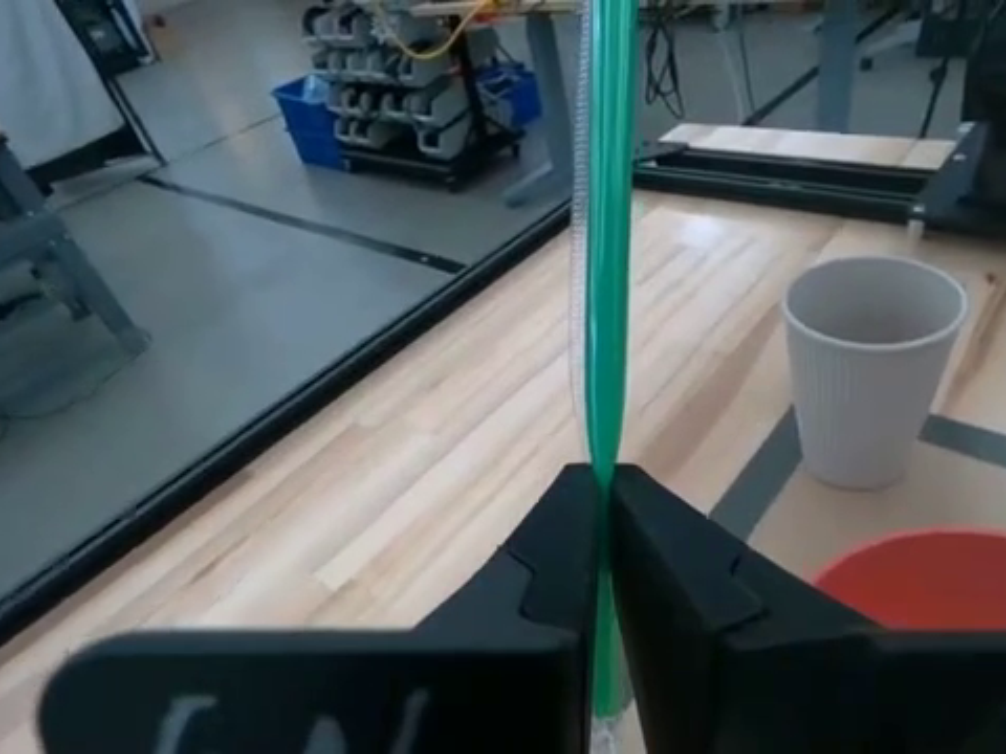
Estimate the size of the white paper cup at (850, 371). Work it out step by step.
Real size ~ 12.4 cm
Edges: (811, 472), (894, 259)
Size in pixels = sqrt((894 - 811)**2 + (472 - 259)**2) = 229 px
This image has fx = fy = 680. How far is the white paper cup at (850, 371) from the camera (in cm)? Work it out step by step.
Distance = focal length * real size / size in pixels = 680 * 12.4 / 229 = 36.8 cm
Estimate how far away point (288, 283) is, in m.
2.763
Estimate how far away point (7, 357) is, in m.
2.726
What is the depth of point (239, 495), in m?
0.478
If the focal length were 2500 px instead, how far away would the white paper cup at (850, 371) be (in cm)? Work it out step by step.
Distance = focal length * real size / size in pixels = 2500 * 12.4 / 229 = 135.4 cm
